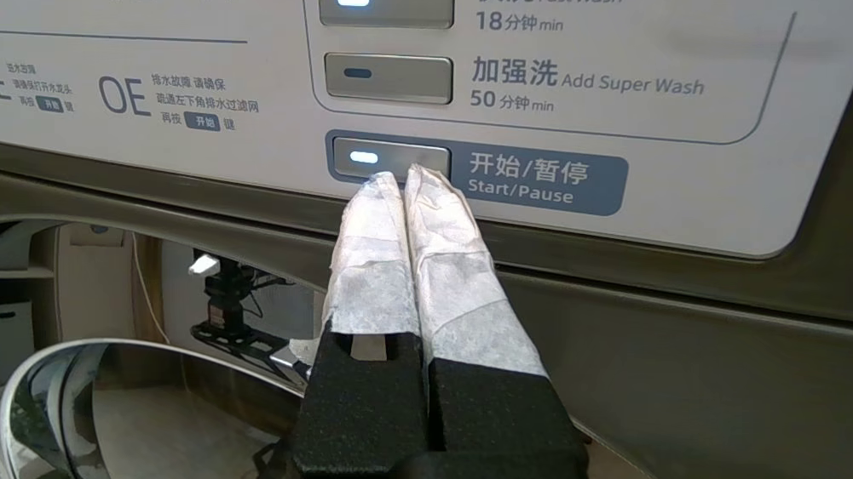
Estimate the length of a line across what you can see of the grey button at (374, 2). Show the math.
True size ~ 3.0 cm
Edges: (319, 2), (453, 2)
Size in the image = 453 - 319 = 134 px
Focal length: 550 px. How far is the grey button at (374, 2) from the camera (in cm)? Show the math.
Distance from the camera = focal length * true size / size in the image = 550 * 3.0 / 134 = 12.3 cm
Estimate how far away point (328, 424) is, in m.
0.070
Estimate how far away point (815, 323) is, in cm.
11.8
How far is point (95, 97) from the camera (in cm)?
16.4
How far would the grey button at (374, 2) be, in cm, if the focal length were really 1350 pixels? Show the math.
Distance from the camera = focal length * true size / size in the image = 1350 * 3.0 / 134 = 30.2 cm
